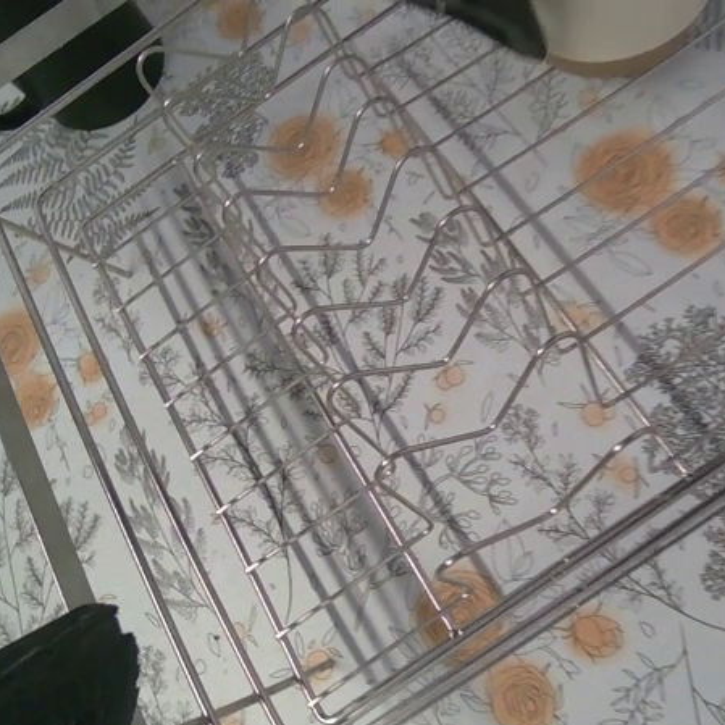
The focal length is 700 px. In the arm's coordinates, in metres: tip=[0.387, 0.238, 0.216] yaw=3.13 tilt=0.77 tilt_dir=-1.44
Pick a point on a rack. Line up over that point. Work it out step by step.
Rack: pixel (349, 273)
Spot straight below the gripper: (542, 630)
Offset right in the image ≈ -0.089 m
Offset up in the image ≈ 0.170 m
Image right, in the arm's axes = (cos(yaw), sin(yaw)) = (cos(3.13), sin(3.13)) = (-1.000, 0.012)
Image up, in the arm's axes = (-sin(yaw), cos(yaw)) = (-0.012, -1.000)
Move = offset right × image right + offset up × image up = -0.089 × (-1.000, 0.012) + 0.170 × (-0.012, -1.000) = (0.087, -0.171) m
Goal = tip + move = (0.387, 0.238) + (0.087, -0.171) = (0.474, 0.067) m
Length of the move = √(0.087² + (-0.171)²) = 0.192 m
Lined up before the move (within 0.02 m)? 0.192 ≥ 0.02, so no
